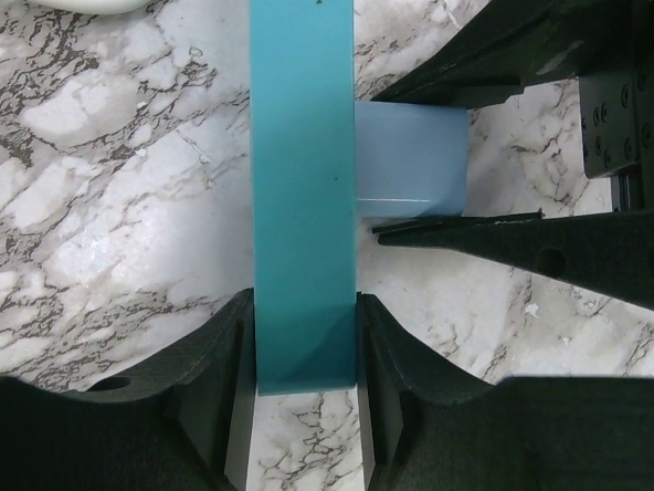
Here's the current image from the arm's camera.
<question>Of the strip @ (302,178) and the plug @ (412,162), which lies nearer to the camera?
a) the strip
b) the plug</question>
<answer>a</answer>
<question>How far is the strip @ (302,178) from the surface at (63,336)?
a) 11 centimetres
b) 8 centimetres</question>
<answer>a</answer>
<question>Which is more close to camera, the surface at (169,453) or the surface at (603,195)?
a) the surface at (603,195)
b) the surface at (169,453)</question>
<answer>b</answer>
